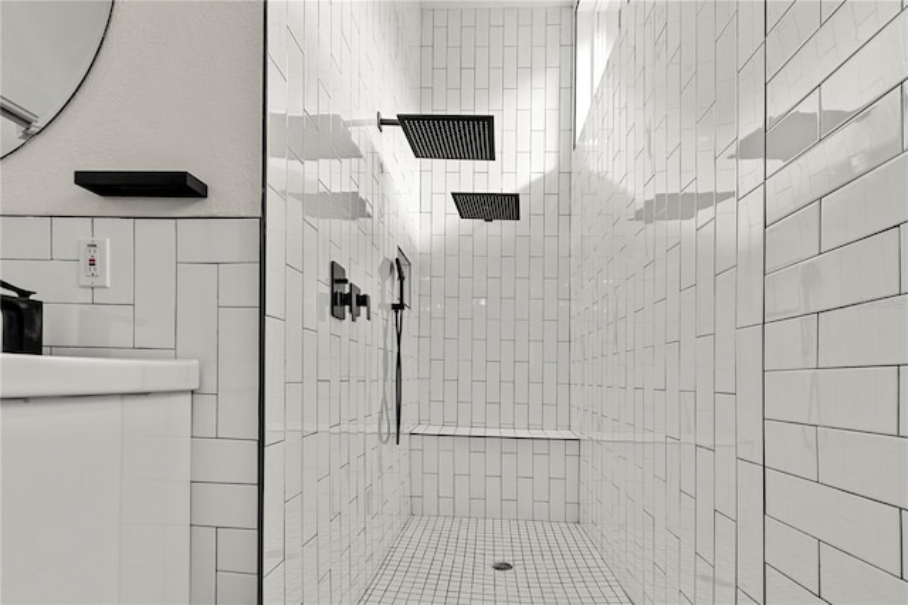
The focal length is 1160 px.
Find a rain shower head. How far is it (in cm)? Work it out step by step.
Position in the image: (447, 135)
Edge pixels: (379, 127), (494, 141)
Size in pixels = sqrt((494 - 379)^2 + (141 - 127)^2) = 116 px
True size: about 37.7 cm
Depth = focal length * true size / size in pixels = 1160 * 37.7 / 116 = 377.0 cm
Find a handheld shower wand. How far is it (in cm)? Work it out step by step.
Position in the image: (399, 331)
Edge pixels: (399, 259), (399, 443)
Size in pixels = 443 - 259 = 184 px
True size: about 70.0 cm
Depth = focal length * true size / size in pixels = 1160 * 70.0 / 184 = 441.3 cm
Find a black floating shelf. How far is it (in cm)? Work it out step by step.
Position in the image: (141, 183)
Edge pixels: (75, 181), (207, 188)
Size in pixels = sqrt((207 - 75)^2 + (188 - 181)^2) = 132 px
True size: about 31.0 cm
Depth = focal length * true size / size in pixels = 1160 * 31.0 / 132 = 272.4 cm
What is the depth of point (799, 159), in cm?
263.9
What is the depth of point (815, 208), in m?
2.59
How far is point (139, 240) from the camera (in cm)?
280.4
